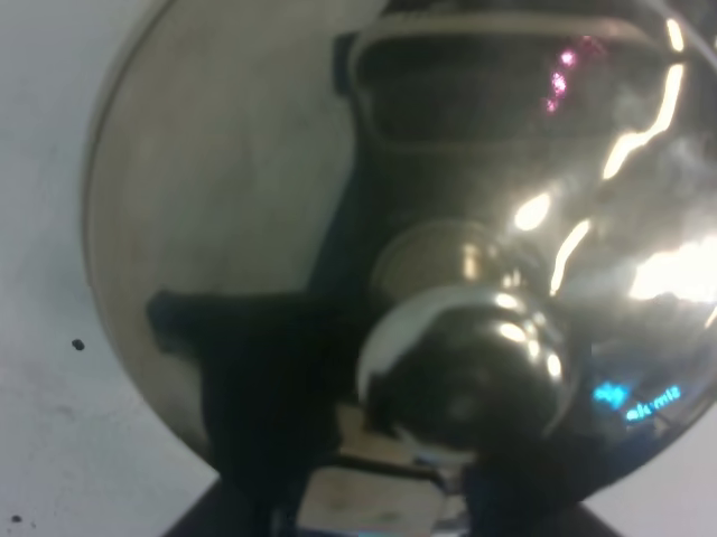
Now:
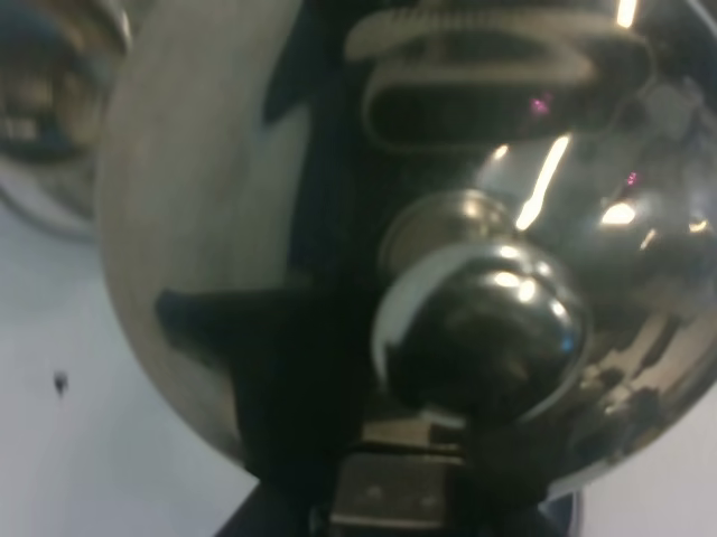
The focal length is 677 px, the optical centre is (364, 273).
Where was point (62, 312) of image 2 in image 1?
out of view
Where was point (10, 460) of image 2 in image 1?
out of view
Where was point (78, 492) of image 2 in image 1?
out of view
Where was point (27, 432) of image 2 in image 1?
out of view
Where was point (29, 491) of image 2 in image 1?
out of view
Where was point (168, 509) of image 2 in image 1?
out of view
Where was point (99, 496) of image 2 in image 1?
out of view
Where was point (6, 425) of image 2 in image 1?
out of view
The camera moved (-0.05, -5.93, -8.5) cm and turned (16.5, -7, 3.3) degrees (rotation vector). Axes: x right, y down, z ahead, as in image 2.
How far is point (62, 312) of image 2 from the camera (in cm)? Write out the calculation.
In image 1: out of view, so can't triangulate
Depth ≈ 25.0 cm
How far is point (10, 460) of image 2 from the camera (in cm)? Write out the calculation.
In image 1: out of view, so can't triangulate
Depth ≈ 25.7 cm
